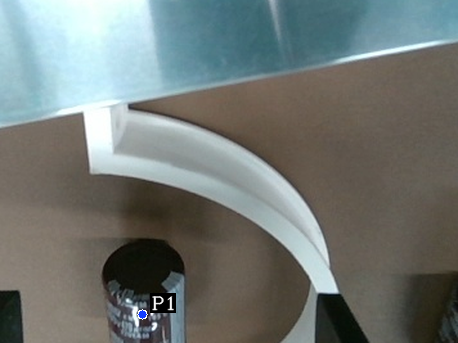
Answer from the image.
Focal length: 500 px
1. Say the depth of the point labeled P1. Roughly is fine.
7 inches.
